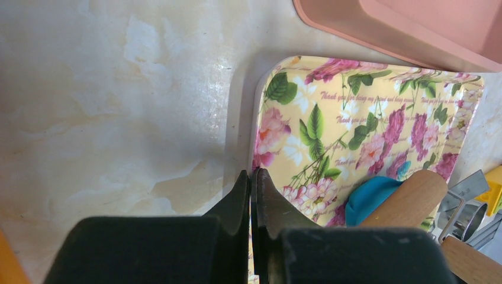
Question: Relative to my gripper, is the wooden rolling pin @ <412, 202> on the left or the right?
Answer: Right.

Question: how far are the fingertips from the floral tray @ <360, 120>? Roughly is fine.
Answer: 10 cm.

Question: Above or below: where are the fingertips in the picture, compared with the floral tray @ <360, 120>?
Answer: Below.

